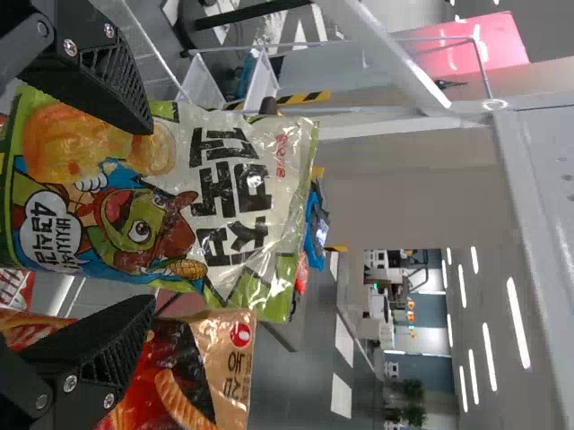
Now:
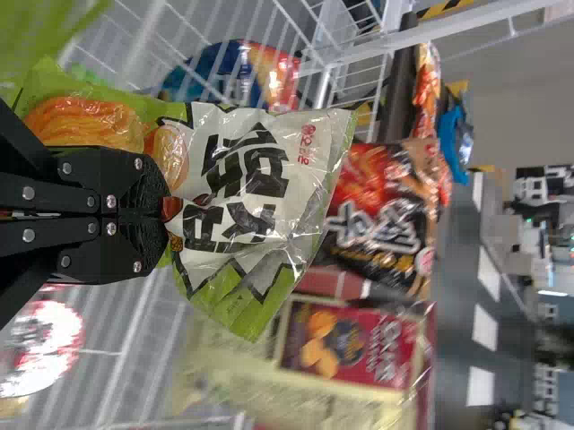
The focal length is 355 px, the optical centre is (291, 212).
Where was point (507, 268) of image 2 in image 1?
[359, 333]
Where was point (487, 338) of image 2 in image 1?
[343, 405]
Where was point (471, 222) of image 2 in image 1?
[329, 292]
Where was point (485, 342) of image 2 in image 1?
[342, 410]
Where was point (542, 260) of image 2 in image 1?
[386, 324]
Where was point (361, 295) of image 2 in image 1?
out of view
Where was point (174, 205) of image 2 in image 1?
moved
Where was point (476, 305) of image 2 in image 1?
[334, 373]
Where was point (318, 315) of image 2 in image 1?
out of view
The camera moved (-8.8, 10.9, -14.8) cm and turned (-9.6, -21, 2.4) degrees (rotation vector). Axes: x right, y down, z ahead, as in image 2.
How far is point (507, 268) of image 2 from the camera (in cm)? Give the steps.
Same point in image 1: (359, 333)
Lens distortion: small
Without the rotation = (359, 333) rotated by (9.6, 21, -2.4) degrees = (509, 276)
Disparity in y = 276 - 268 = 8 px, too small to triangulate
Depth by eye ~ 601.7 cm
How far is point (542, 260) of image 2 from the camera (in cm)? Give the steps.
Same point in image 1: (386, 324)
Lens distortion: small
Without the rotation = (386, 324) rotated by (9.6, 21, -2.4) degrees = (545, 268)
Disparity in y = 268 - 260 = 8 px, too small to triangulate
Depth by eye ~ 594.1 cm
